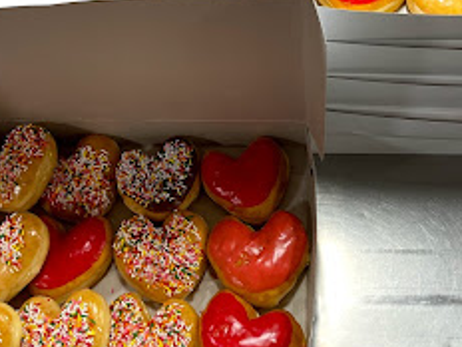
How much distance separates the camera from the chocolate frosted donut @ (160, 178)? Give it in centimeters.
It's roughly 125.2 centimeters from the lens.
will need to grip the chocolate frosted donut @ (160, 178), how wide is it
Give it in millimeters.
The chocolate frosted donut @ (160, 178): about 85 millimeters.
